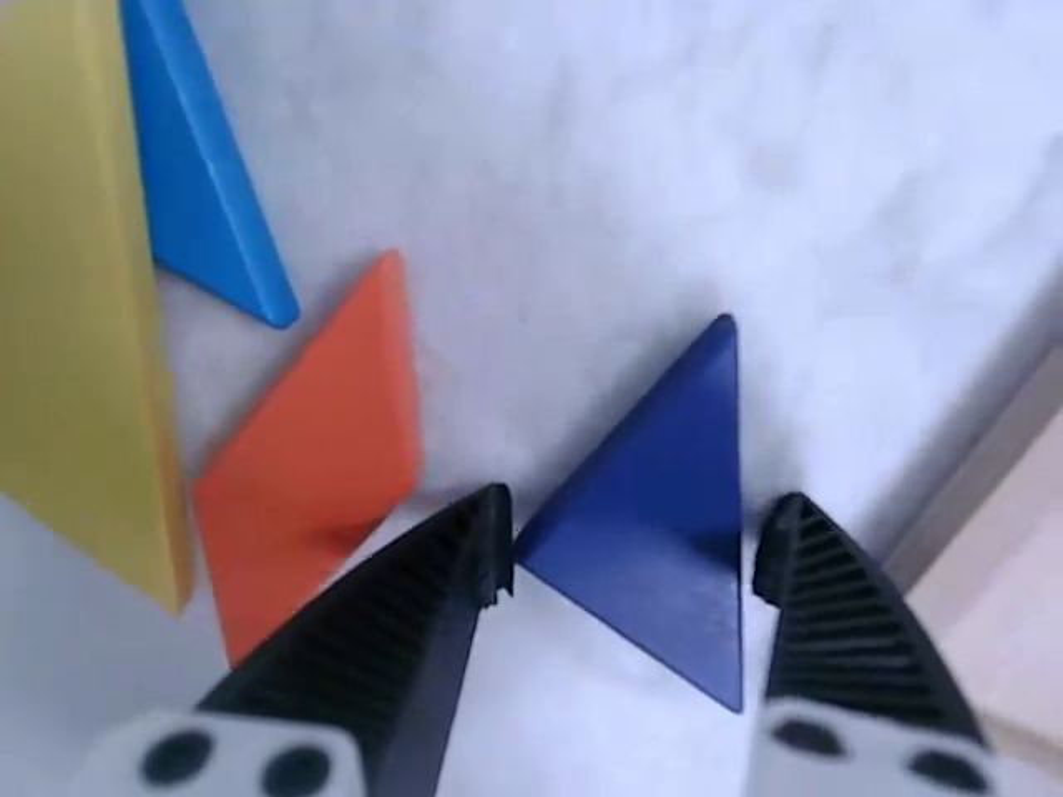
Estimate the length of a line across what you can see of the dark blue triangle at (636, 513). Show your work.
True size ≈ 3.0 cm
Edge pixels: (537, 513), (739, 513)
Apparent size = 739 - 537 = 202 px
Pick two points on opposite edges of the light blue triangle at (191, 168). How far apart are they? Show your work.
True size ≈ 1.2 cm
Edge pixels: (144, 186), (238, 151)
Apparent size = √((238 - 144)² + (186 - 151)²) = 100 px
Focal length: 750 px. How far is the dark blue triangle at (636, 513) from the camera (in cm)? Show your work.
Distance from the camera = focal length × true size / apparent size = 750 × 3.0 / 202 = 11.1 cm
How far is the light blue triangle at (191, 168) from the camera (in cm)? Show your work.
Distance from the camera = focal length × true size / apparent size = 750 × 1.2 / 100 = 9.0 cm
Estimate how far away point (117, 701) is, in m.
0.135
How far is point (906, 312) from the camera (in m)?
0.104
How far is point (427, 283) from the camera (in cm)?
10.5
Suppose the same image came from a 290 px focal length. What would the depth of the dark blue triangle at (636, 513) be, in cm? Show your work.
Distance from the camera = focal length × true size / apparent size = 290 × 3.0 / 202 = 4.3 cm
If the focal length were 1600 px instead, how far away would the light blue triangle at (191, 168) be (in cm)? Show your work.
Distance from the camera = focal length × true size / apparent size = 1600 × 1.2 / 100 = 19.2 cm
